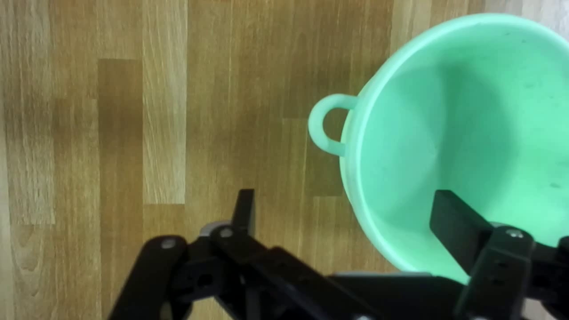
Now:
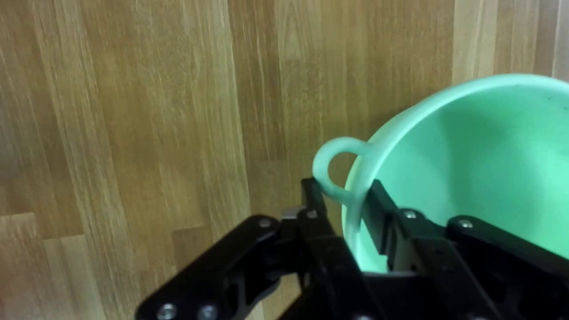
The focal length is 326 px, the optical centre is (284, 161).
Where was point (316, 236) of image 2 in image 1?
on the gripper
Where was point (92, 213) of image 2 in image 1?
[15, 23]
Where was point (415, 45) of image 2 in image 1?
out of view
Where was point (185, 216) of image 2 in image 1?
[118, 47]
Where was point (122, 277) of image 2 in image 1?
[37, 106]
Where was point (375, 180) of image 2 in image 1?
moved
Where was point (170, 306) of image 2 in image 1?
on the gripper
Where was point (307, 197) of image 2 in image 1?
on the gripper
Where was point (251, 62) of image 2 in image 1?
out of view
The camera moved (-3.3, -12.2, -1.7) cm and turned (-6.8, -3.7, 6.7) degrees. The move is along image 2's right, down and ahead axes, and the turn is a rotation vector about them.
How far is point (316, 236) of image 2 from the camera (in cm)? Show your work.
Same point in image 1: it moves with the camera, so can't triangulate
Depth by eye ≈ 10.6 cm
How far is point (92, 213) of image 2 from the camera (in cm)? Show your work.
Same point in image 1: (15, 23)
Lens distortion: small
With the camera's turn undone = (15, 23) rotated by (6.8, 3.7, -6.7) degrees = (20, 16)
Parallax in y = 16 - 213 = -197 px
Pixels from centre = 16 - 161 = -145 px
Depth = (focal length × move down - pixels from centre × move ahead) / parallax = (326 × (-12.2) - (-145) × (-1.7)) / (-197) = (-3977.2 - 246.5) / (-197) = -4223.7 / (-197) = 21.4 cm
